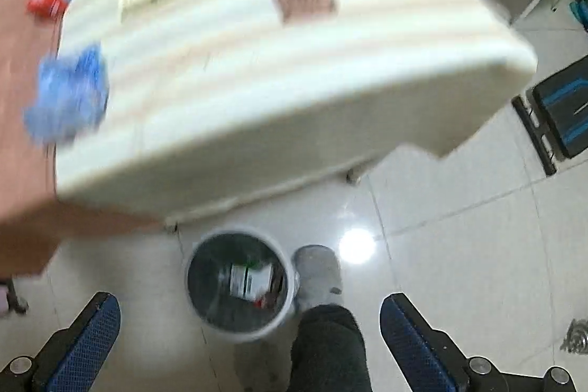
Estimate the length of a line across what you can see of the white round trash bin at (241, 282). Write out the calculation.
Actual span ≈ 25.6 cm
Edge pixels: (198, 241), (281, 323)
Apparent span = √((281 − 198)² + (323 − 241)²) = 117 px
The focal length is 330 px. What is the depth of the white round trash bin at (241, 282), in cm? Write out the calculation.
Depth = focal length × actual span ÷ apparent span = 330 × 25.6 ÷ 117 = 72.2 cm
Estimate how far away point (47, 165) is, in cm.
26.3
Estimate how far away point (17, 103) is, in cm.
28.6
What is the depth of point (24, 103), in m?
0.283
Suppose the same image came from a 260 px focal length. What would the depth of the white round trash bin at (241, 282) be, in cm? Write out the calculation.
Depth = focal length × actual span ÷ apparent span = 260 × 25.6 ÷ 117 = 56.9 cm
